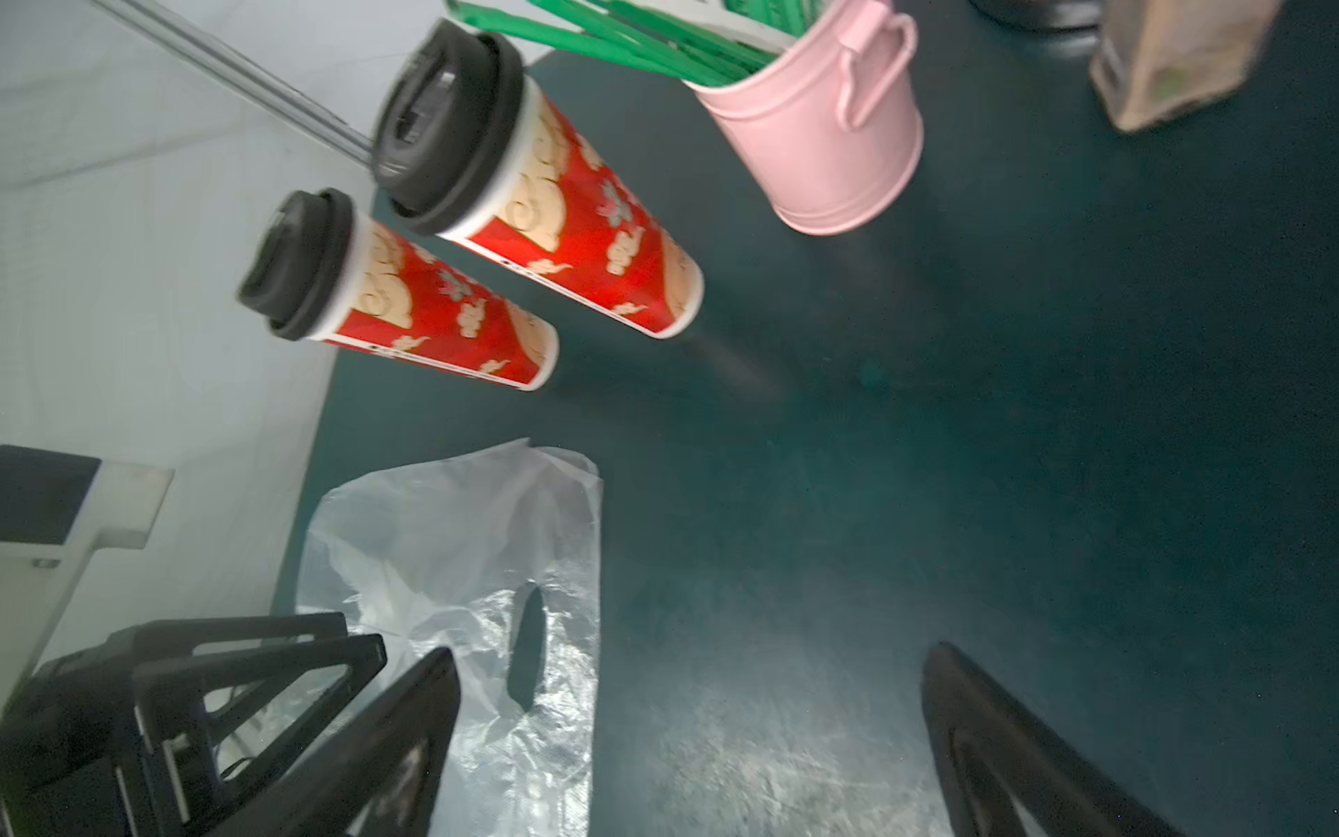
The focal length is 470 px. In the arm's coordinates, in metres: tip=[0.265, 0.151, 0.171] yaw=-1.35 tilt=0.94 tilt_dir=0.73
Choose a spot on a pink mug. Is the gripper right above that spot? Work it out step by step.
Pink mug: at (820, 120)
Where the gripper would land: (871, 622)
Gap right in the picture ≈ 0.020 m, after correcting for the viewing angle (in raw pixels, the point is left of the landing spot)
Gap up in the picture ≈ 0.206 m
Picture right, in the arm's axes = (cos(yaw), sin(yaw)) = (cos(-1.35), sin(-1.35)) = (0.219, -0.976)
Picture up, in the arm's axes = (-sin(yaw), cos(yaw)) = (0.976, 0.219)
Move = gap right × picture right + gap up × picture up = 0.020 × (0.219, -0.976) + 0.206 × (0.976, 0.219) = (0.205, 0.026) m
Goal = tip + move = (0.265, 0.151) + (0.205, 0.026) = (0.470, 0.177) m
Distance to move = √(0.205² + 0.026²) = 0.207 m
Lined up (within 0.02 m)? 0.207 ≥ 0.02, so no
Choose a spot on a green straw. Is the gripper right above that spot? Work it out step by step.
Green straw: at (621, 56)
Where the gripper would land: (871, 622)
Gap right in the picture ≈ -0.045 m
Gap up in the picture ≈ 0.215 m
Picture right, in the arm's axes = (cos(yaw), sin(yaw)) = (cos(-1.35), sin(-1.35)) = (0.219, -0.976)
Picture up, in the arm's axes = (-sin(yaw), cos(yaw)) = (0.976, 0.219)
Move = gap right × picture right + gap up × picture up = -0.045 × (0.219, -0.976) + 0.215 × (0.976, 0.219) = (0.200, 0.091) m
Goal = tip + move = (0.265, 0.151) + (0.200, 0.091) = (0.465, 0.242) m
Distance to move = √(0.200² + 0.091²) = 0.220 m
Lined up (within 0.02 m)? 0.220 ≥ 0.02, so no
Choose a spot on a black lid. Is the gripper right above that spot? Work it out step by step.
Black lid: at (290, 280)
Where the gripper would land: (871, 622)
Gap right in the picture ≈ -0.241 m
Gap up in the picture ≈ 0.159 m
Picture right, in the arm's axes = (cos(yaw), sin(yaw)) = (cos(-1.35), sin(-1.35)) = (0.219, -0.976)
Picture up, in the arm's axes = (-sin(yaw), cos(yaw)) = (0.976, 0.219)
Move = gap right × picture right + gap up × picture up = -0.241 × (0.219, -0.976) + 0.159 × (0.976, 0.219) = (0.102, 0.270) m
Goal = tip + move = (0.265, 0.151) + (0.102, 0.270) = (0.367, 0.421) m
Distance to move = √(0.102² + 0.270²) = 0.289 m
Lined up (within 0.02 m)? 0.289 ≥ 0.02, so no
